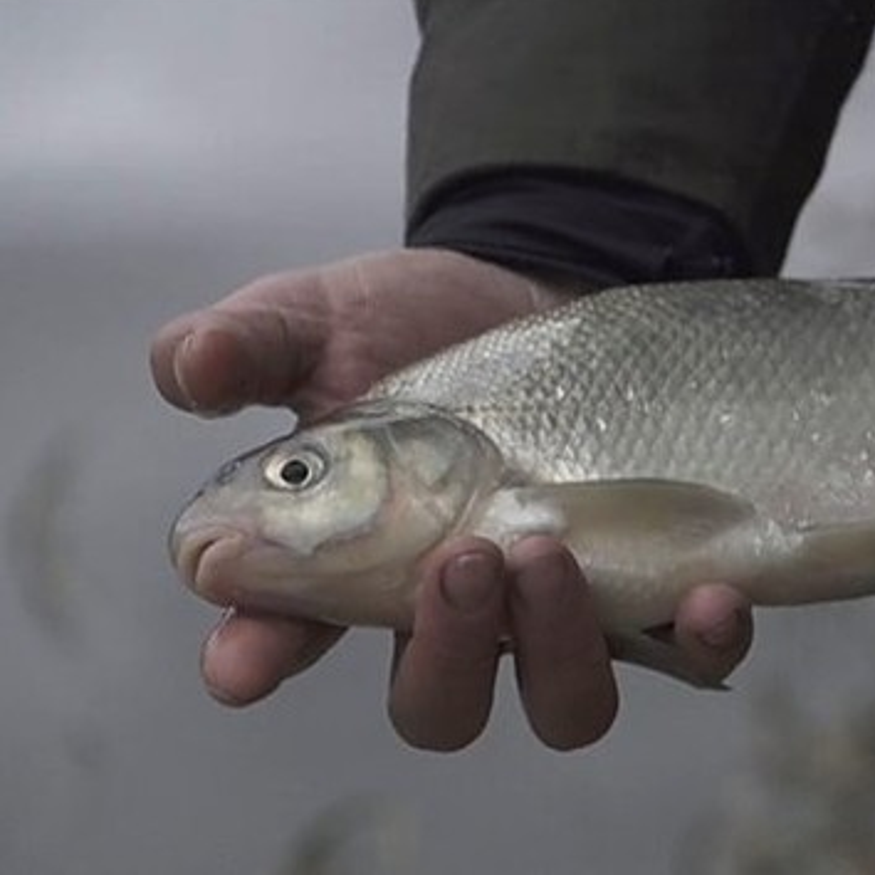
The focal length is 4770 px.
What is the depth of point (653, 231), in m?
1.358
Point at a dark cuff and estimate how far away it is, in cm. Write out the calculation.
Location: (579, 228)
Opposite edges: (411, 218), (745, 250)
Size in the image = √((745 − 411)² + (250 − 218)²) = 336 px
Physical size ≈ 9.5 cm
Distance from the camera = focal length × physical size / size in the image = 4770 × 9.5 / 336 = 134.9 cm
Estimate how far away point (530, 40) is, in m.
1.383
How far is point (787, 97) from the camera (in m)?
1.392
